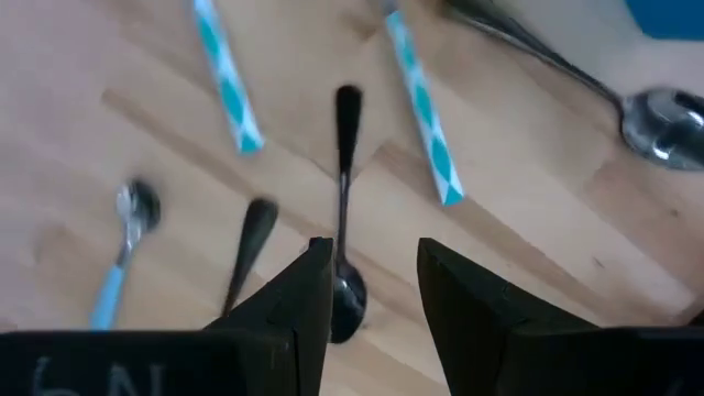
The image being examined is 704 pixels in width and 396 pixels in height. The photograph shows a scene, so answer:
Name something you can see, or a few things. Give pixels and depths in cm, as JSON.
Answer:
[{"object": "black spoon", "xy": [343, 198], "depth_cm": 23.7}]

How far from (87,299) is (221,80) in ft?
0.63

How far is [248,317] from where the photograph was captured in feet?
0.20

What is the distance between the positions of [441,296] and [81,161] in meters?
0.24

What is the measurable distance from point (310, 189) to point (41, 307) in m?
0.22

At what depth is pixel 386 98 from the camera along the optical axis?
220 mm

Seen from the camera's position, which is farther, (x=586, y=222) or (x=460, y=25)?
(x=586, y=222)

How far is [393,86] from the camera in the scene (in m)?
0.22

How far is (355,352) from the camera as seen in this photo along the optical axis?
0.899 ft

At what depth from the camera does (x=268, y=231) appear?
24.3cm

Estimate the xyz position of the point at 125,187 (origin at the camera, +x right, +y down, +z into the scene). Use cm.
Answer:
(-14.7, -0.6, 23.4)

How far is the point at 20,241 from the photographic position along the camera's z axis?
0.24 metres

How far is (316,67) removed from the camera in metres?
0.21

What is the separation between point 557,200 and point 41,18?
0.34 metres

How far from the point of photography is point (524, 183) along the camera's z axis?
237 millimetres

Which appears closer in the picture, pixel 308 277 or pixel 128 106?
pixel 308 277

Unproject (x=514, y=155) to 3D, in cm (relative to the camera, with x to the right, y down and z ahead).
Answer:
(10.7, -2.6, 23.2)

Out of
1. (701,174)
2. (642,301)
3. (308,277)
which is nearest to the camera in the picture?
(308,277)
